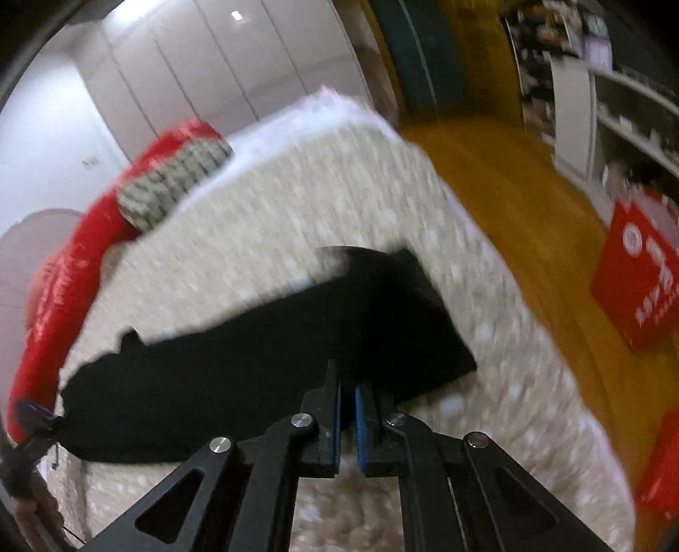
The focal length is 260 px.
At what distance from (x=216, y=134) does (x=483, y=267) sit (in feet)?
4.77

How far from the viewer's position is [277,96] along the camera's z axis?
4.879ft

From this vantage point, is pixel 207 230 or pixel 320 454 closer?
pixel 320 454

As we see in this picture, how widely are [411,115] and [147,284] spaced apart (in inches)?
112.44

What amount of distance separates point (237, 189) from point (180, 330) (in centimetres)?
32.0

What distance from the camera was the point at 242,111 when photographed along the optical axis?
60.45 inches

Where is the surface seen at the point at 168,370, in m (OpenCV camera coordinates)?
(-0.159, 0.064, 0.197)

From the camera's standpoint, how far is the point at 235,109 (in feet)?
4.96

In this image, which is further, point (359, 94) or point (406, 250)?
point (359, 94)

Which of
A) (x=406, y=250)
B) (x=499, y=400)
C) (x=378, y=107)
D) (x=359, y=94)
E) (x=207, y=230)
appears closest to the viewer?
(x=499, y=400)

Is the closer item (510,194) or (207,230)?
(207,230)

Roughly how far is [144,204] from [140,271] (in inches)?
11.78

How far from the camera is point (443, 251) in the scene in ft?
0.63

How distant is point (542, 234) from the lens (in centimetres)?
80.8

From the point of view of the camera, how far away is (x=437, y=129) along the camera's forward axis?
1.75 meters

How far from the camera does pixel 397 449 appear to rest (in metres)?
0.07

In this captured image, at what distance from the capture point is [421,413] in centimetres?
12.3

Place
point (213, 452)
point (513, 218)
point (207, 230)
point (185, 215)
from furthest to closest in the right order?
point (513, 218), point (185, 215), point (207, 230), point (213, 452)

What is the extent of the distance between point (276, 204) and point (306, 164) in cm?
9.9

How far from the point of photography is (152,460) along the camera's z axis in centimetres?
14.8

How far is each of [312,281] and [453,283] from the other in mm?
107

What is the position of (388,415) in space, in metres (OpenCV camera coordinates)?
(0.016, 0.038, 0.081)

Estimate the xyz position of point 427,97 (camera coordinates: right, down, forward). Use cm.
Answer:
(99.4, -233.3, 220.5)
